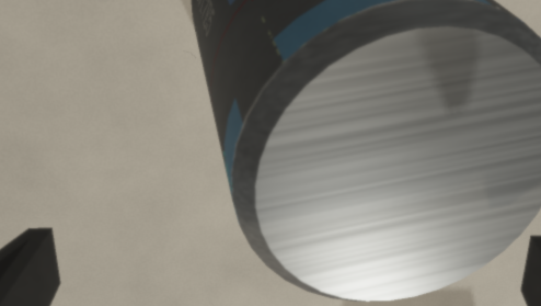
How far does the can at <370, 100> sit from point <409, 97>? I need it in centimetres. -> ~0.8cm
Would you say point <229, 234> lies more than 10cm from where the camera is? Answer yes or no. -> Yes.
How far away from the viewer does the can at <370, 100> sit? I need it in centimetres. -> That's 12.6cm.
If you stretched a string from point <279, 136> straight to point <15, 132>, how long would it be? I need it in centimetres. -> About 14.2cm, straight-line.
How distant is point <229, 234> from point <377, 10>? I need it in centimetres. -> I'd say 17.2cm.
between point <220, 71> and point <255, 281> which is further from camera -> That would be point <255, 281>.
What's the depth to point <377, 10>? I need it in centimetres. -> Maybe 12.0cm.
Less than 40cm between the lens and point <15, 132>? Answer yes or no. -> Yes.
